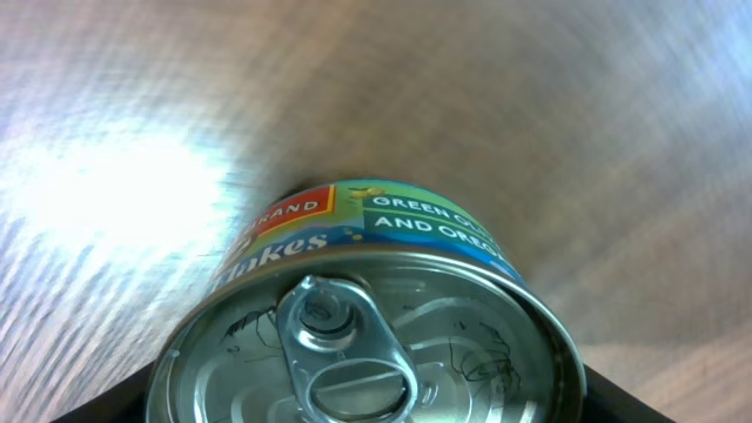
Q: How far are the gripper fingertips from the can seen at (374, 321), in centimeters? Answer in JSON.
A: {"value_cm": 3}
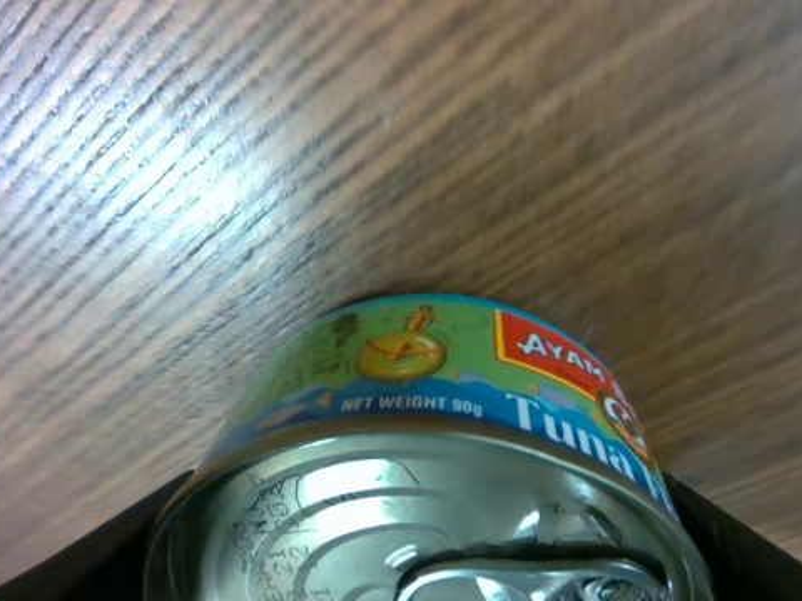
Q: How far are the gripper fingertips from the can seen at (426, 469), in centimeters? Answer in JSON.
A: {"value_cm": 3}
